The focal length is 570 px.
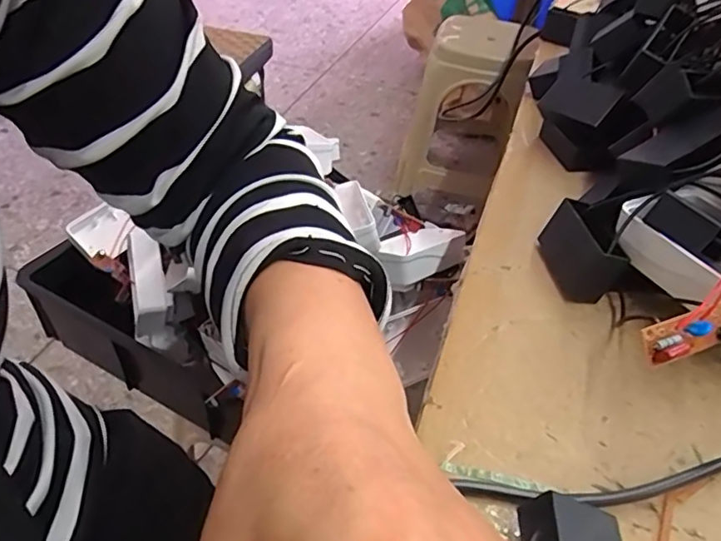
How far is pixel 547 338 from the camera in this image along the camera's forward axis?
0.272 meters

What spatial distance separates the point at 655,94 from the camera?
1.080ft

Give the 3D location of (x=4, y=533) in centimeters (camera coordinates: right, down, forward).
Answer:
(-16.7, 12.4, 26.7)

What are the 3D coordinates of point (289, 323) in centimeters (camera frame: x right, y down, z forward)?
(-2.2, 1.6, 17.9)

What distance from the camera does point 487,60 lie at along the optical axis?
4.527ft

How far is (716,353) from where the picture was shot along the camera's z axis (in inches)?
10.79

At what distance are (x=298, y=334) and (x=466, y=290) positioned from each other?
0.139m

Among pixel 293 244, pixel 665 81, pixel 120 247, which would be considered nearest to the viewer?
pixel 293 244

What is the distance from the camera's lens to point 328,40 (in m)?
2.777

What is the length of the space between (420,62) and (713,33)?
1.954 metres

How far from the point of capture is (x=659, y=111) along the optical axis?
0.322m

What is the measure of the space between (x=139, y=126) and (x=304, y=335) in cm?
13.2

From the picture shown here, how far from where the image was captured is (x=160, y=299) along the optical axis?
511 millimetres

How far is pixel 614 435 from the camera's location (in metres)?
0.235

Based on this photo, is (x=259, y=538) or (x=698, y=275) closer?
(x=259, y=538)

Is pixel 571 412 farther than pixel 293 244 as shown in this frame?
Yes

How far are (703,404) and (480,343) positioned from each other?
9.9cm

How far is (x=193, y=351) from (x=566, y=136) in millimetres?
375

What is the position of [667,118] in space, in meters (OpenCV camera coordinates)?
(0.167, -0.083, 0.316)

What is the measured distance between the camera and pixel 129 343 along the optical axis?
525 millimetres

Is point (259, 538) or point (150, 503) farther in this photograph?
point (150, 503)

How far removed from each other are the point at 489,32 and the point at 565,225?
1.371 m

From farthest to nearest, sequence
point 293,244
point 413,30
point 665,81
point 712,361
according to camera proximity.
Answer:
point 413,30 → point 665,81 → point 712,361 → point 293,244
